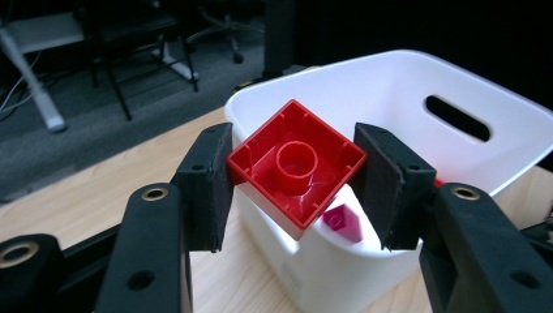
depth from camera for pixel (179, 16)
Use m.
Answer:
Estimated at 2.068 metres.
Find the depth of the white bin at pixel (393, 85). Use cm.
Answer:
It's roughly 36.0 centimetres from the lens.
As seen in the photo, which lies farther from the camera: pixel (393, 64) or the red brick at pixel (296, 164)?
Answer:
Pixel (393, 64), by depth.
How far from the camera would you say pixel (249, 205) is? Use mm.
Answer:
Roughly 266 millimetres.
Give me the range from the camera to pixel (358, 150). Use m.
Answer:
Close to 0.098 metres.
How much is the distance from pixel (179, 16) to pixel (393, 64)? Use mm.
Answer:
Best guess: 2131 millimetres.
